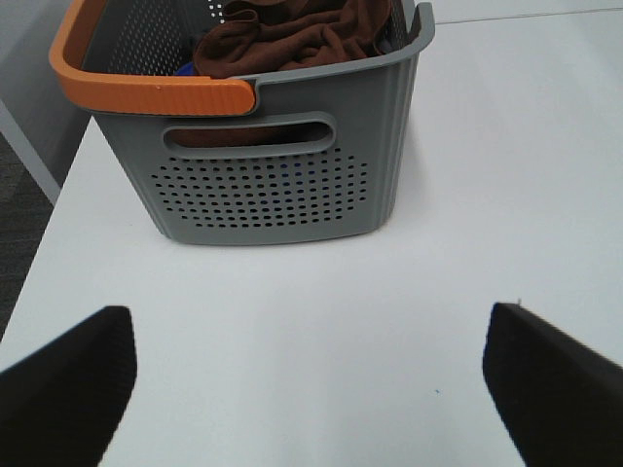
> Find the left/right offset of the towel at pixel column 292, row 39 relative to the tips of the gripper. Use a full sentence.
In the left-right direction, the towel at pixel column 292, row 39 is displaced from the claw by 11 millimetres left.
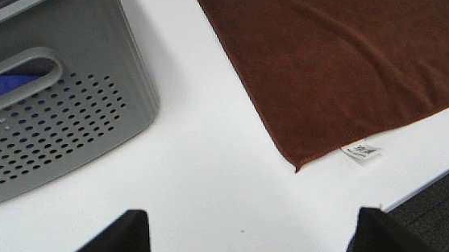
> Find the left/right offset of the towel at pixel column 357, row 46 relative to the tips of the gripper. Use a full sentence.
In the left-right direction, the towel at pixel column 357, row 46 is displaced from the claw by 128 millimetres right.
